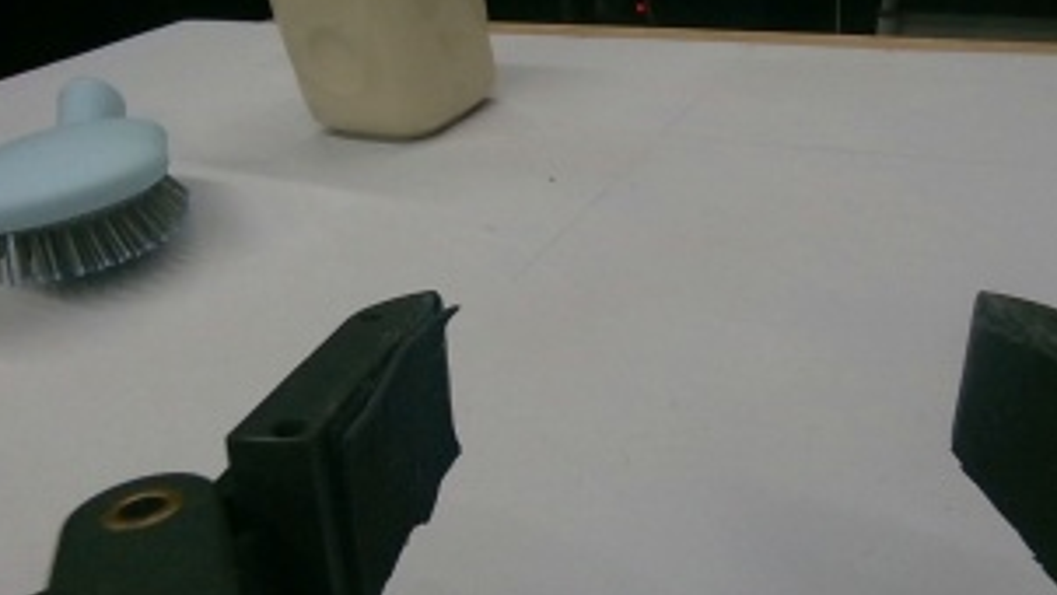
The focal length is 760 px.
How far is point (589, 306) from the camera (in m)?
0.243
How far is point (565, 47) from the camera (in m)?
0.496
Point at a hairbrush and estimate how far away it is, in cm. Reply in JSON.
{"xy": [75, 201], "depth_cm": 24.9}
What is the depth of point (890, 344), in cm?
21.5
